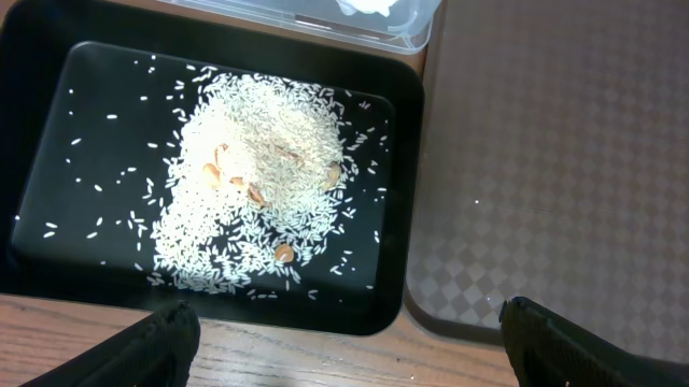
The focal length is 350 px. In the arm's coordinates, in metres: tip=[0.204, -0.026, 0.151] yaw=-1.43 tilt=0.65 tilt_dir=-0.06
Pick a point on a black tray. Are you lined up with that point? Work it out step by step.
Black tray: at (82, 31)
Going straight down, the gripper lands at: (312, 280)
Offset right in the image: about -0.168 m
Offset up in the image: about 0.173 m
Image right, in the arm's axes = (cos(yaw), sin(yaw)) = (cos(-1.43), sin(-1.43)) = (0.140, -0.990)
Image up, in the arm's axes = (-sin(yaw), cos(yaw)) = (0.990, 0.140)
Move = offset right * image right + offset up * image up = -0.168 * (0.140, -0.990) + 0.173 * (0.990, 0.140) = (0.148, 0.191) m
Goal = tip + move = (0.204, -0.026) + (0.148, 0.191) = (0.352, 0.165) m
Length of the move = sqrt(0.148^2 + 0.191^2) = 0.242 m
Lined up (within 0.02 m)? 0.242 >= 0.02, so no
